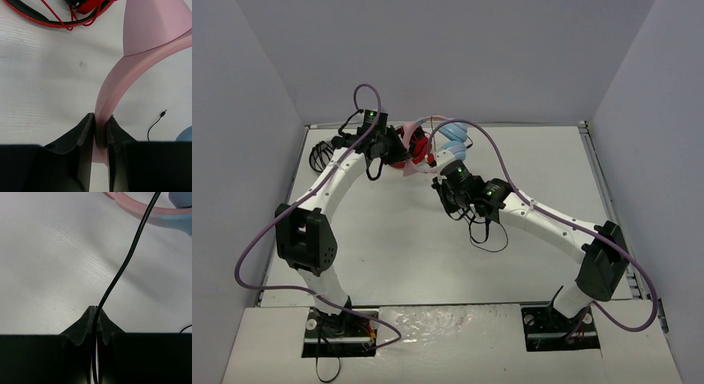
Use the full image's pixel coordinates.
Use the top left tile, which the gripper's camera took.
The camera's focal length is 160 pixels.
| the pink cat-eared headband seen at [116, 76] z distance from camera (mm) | 106 |
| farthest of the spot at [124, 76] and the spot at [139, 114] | spot at [139, 114] |
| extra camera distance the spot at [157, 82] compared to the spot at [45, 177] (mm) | 377 |
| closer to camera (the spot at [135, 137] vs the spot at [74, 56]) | spot at [74, 56] |
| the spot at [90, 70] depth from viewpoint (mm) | 326 |
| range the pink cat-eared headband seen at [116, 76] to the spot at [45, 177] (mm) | 78 |
